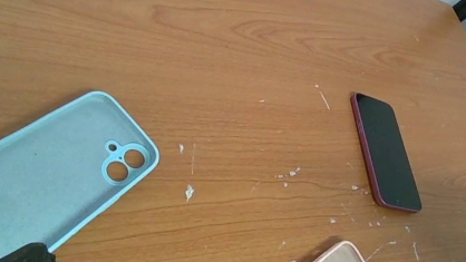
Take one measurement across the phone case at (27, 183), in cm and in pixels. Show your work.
Physical size: about 7.7 cm
Endpoints: (3, 139), (60, 244)
Size in pixels = sqrt((60 - 3)^2 + (244 - 139)^2) = 119 px
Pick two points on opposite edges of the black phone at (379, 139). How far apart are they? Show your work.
Physical size: about 14.3 cm
Endpoints: (367, 96), (400, 208)
Size in pixels = sqrt((400 - 367)^2 + (208 - 96)^2) = 117 px
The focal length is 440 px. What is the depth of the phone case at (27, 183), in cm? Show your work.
Distance from the camera = focal length * physical size / size in pixels = 440 * 7.7 / 119 = 28.5 cm
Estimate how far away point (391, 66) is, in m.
0.633
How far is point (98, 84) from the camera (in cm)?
34.8
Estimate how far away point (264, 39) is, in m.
0.496
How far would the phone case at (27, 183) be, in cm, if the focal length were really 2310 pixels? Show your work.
Distance from the camera = focal length * physical size / size in pixels = 2310 * 7.7 / 119 = 149.5 cm
